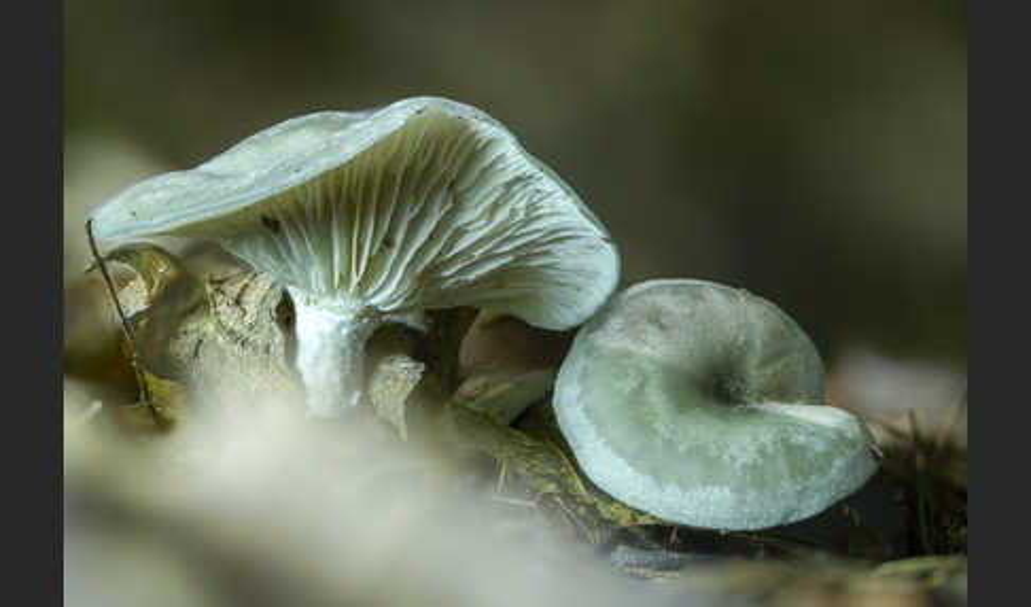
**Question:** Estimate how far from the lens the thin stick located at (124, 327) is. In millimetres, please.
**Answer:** Maybe 111 mm.

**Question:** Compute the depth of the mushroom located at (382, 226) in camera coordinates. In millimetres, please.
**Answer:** It's roughly 110 mm from the lens.

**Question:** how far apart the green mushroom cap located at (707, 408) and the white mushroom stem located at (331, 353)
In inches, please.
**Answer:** About 1.9 in.

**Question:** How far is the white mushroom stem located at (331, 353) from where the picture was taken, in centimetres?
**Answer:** Approximately 12.2 cm.

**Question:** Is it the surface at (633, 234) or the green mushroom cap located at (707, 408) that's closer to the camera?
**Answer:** That would be the green mushroom cap located at (707, 408).

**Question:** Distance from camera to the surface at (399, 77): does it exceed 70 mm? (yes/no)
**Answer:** yes

